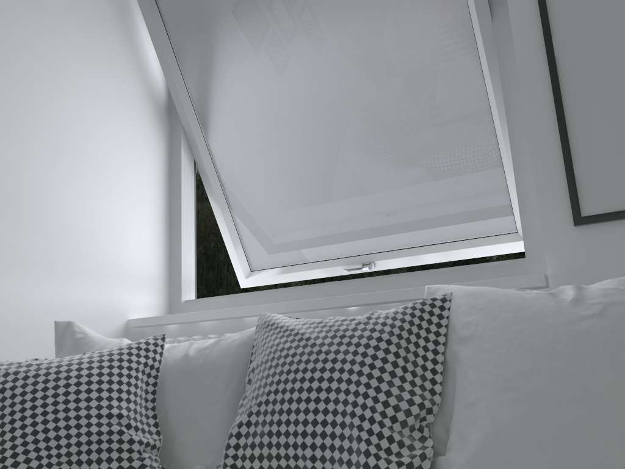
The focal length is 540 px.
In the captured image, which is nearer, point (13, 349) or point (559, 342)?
point (559, 342)

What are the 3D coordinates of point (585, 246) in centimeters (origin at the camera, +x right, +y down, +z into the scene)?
(67, 3, 134)

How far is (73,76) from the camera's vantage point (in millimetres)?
1936

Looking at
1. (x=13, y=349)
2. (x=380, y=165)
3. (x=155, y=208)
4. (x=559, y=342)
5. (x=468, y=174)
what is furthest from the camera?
(x=155, y=208)

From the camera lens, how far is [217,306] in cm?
205

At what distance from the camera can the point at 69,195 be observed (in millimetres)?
1845

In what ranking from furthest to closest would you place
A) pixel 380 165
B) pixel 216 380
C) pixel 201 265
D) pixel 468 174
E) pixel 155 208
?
pixel 201 265 → pixel 155 208 → pixel 380 165 → pixel 468 174 → pixel 216 380

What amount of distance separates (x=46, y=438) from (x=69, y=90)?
127 centimetres

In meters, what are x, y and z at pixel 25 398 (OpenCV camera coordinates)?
(-0.61, 0.35, 1.14)

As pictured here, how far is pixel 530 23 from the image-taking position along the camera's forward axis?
58.9 inches

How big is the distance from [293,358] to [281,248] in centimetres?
124

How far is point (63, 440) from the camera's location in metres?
1.11

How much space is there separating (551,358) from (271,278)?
5.35 feet

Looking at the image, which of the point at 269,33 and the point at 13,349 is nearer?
the point at 13,349

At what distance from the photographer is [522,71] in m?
1.49

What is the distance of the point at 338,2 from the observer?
74.7 inches

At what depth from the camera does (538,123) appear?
1443mm

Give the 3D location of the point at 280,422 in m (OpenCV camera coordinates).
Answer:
(-0.06, 0.37, 1.06)

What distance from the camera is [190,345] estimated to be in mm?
1402

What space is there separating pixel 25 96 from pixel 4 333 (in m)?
0.76

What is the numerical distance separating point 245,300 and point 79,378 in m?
0.84

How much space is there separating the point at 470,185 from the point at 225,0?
1.15 meters
